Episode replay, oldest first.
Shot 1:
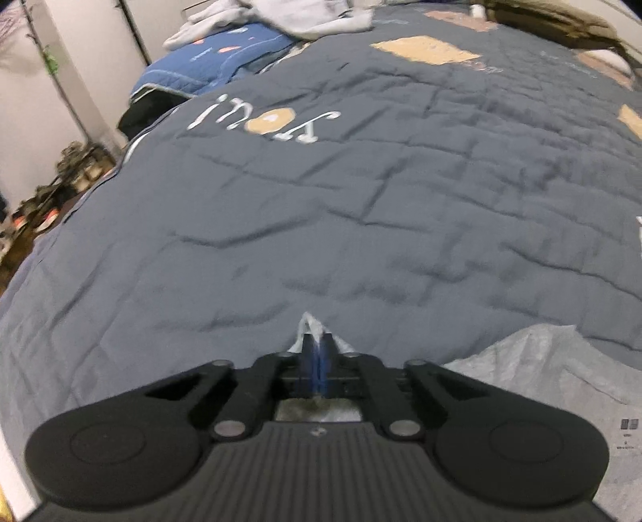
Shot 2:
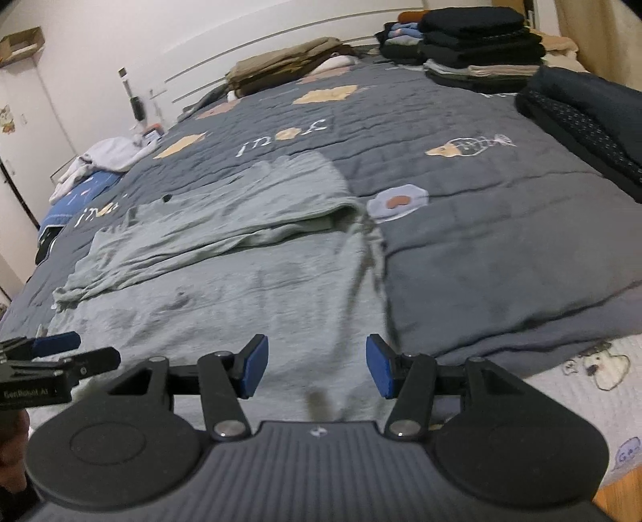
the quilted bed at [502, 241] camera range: 0.225 meters
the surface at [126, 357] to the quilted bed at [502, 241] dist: 0.363 meters
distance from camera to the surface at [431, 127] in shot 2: 0.440 meters
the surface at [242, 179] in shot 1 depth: 0.281 meters
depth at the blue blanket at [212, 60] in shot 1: 0.524 meters
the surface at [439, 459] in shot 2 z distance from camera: 0.045 meters
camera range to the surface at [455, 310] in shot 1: 0.173 meters
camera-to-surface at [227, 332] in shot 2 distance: 0.232 meters
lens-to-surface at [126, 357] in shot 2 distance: 0.236 meters
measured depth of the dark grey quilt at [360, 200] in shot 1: 0.236 meters
